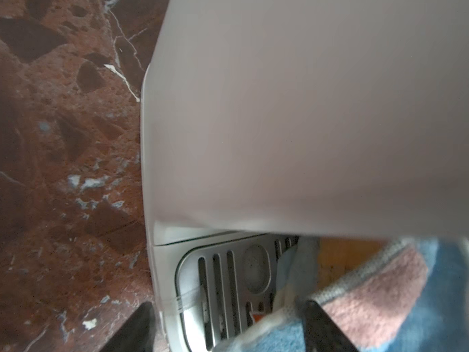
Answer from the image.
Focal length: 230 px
Is the slotted drip tray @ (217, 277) less than 2 cm from the gripper's fingertips?

No

